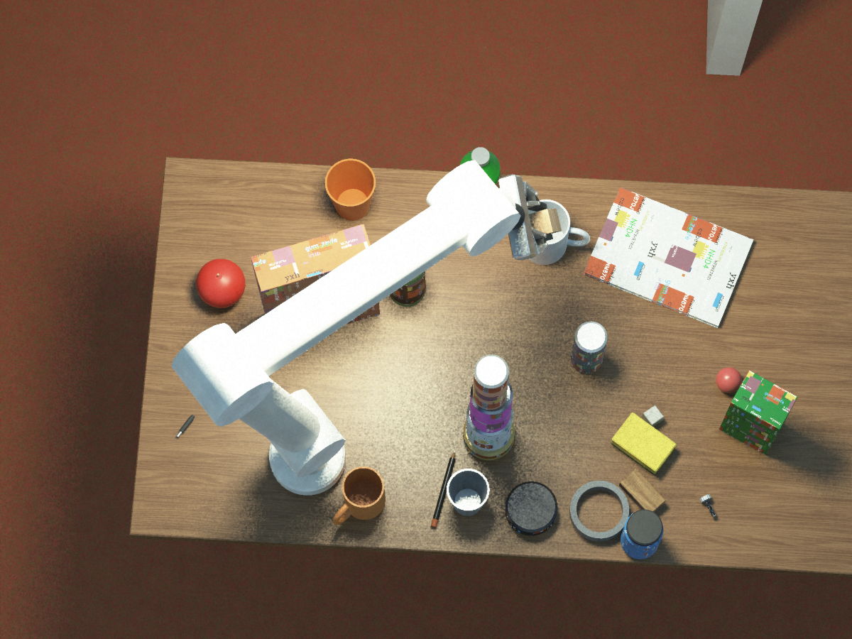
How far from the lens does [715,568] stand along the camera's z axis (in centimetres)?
389.9

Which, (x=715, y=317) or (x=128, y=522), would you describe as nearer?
(x=715, y=317)

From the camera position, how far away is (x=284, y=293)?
375.7 cm

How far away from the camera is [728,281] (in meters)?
4.014

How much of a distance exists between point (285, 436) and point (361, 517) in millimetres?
373

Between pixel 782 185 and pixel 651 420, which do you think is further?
pixel 782 185

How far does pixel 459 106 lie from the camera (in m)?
4.952

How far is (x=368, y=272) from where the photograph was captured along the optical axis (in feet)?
10.940

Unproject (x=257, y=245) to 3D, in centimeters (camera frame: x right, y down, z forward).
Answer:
(-28.7, -12.6, 405.4)

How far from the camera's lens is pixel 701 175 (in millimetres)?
4903

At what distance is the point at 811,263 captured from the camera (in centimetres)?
403.6

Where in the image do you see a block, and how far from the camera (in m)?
(652, 416), 3.935 m

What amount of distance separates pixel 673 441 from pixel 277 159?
1.340 meters

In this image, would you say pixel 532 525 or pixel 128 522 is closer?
pixel 532 525

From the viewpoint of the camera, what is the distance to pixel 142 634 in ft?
15.216

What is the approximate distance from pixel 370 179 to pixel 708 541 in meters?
0.820

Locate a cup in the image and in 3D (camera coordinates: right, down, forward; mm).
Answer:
[351,188], at (-128, -224, 4075)

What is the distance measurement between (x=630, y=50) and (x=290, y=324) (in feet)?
6.286

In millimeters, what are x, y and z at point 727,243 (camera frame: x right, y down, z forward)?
(510, -128, 4033)
